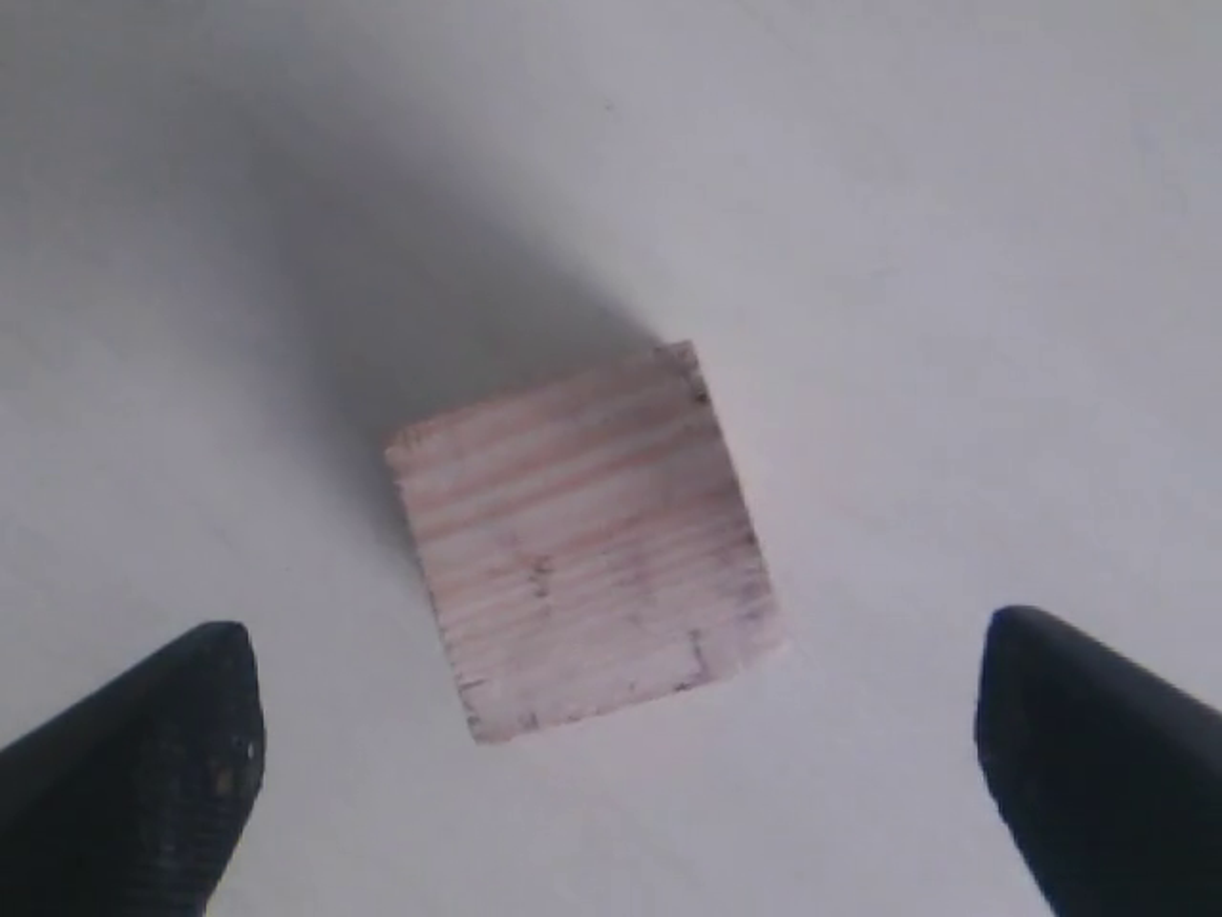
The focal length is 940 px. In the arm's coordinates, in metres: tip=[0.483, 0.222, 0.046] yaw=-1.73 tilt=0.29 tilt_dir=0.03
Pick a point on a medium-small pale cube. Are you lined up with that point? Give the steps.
Medium-small pale cube: at (587, 545)
Where the gripper would land: (623, 639)
Error right in the image ≈ -0.005 m
Error up in the image ≈ 0.013 m
Image right, in the arm's axes = (cos(yaw), sin(yaw)) = (cos(-1.73), sin(-1.73)) = (-0.159, -0.987)
Image up, in the arm's axes = (-sin(yaw), cos(yaw)) = (0.987, -0.159)
Move = error right × image right + error up × image up = -0.005 × (-0.159, -0.987) + 0.013 × (0.987, -0.159) = (0.014, 0.003) m
New position = tip + move = (0.483, 0.222) + (0.014, 0.003) = (0.497, 0.225) m
Length of the move = √(0.014² + 0.003²) = 0.014 m
Lined up (within 0.02 m)? 0.014 < 0.02, so yes
